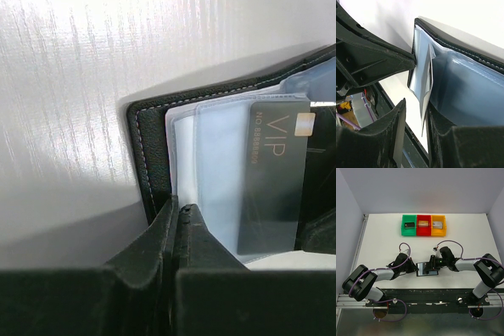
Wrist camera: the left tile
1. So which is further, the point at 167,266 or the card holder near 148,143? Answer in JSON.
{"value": "card holder near 148,143"}
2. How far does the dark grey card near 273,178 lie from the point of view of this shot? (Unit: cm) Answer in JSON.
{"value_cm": 14.9}
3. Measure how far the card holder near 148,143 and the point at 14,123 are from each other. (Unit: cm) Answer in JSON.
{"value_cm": 4.7}
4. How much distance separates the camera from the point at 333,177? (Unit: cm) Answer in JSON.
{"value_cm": 15.3}
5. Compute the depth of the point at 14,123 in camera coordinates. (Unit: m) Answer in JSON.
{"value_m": 0.108}
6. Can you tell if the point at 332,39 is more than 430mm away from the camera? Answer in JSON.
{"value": false}
